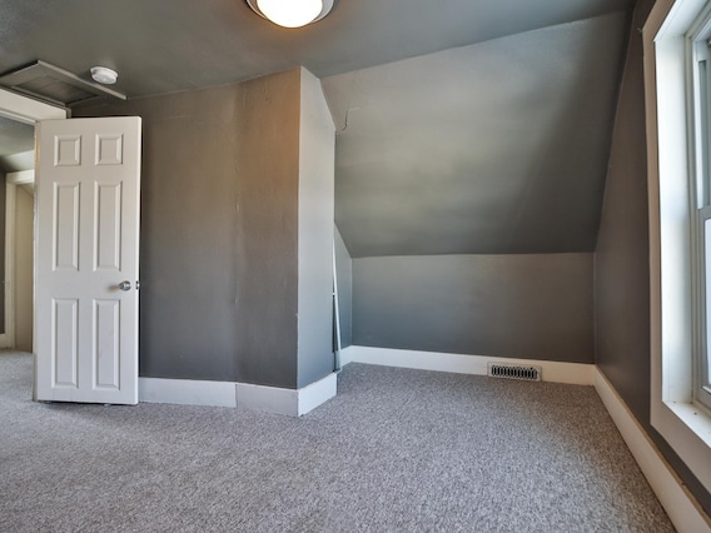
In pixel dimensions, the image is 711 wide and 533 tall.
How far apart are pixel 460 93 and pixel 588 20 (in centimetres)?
75

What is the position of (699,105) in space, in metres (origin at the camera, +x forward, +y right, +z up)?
(1.60, 1.29, 0.61)

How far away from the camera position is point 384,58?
2612 mm

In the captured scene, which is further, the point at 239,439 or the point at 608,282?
the point at 608,282

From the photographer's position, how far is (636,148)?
2.12 metres

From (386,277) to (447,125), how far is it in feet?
5.49

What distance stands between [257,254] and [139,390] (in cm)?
137

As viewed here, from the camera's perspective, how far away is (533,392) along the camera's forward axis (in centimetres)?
324

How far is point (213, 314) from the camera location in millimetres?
2927

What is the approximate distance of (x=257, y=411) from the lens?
9.10 ft

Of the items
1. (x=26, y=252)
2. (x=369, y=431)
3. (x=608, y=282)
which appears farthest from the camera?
(x=26, y=252)

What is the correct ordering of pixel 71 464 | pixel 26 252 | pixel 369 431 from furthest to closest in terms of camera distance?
pixel 26 252 > pixel 369 431 > pixel 71 464

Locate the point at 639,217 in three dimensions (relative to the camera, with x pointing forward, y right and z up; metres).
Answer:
(2.07, 1.39, 0.24)

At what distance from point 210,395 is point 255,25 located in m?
2.36

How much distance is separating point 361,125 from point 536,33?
4.02 ft

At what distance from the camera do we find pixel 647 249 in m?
1.91

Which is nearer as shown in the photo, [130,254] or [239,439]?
[239,439]

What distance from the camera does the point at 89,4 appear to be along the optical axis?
1988 millimetres

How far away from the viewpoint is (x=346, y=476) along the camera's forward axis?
189cm

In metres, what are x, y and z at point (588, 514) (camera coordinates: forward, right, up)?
(1.63, 0.90, -0.96)

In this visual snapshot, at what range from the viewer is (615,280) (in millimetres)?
2664

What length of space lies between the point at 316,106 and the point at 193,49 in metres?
0.84
